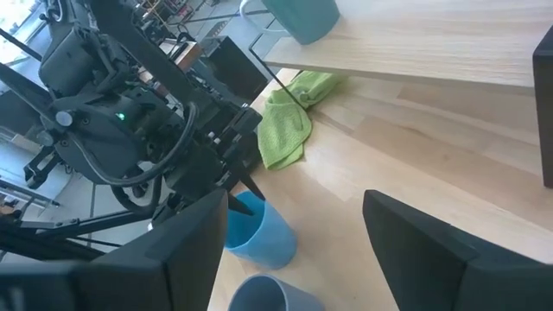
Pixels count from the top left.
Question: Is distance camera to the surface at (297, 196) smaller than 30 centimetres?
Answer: No

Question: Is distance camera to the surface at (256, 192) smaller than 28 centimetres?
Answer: No

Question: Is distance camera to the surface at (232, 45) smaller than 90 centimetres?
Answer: No

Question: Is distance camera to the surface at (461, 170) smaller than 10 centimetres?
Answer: No

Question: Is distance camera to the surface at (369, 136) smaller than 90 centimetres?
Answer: Yes

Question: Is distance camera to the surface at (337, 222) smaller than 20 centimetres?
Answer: No

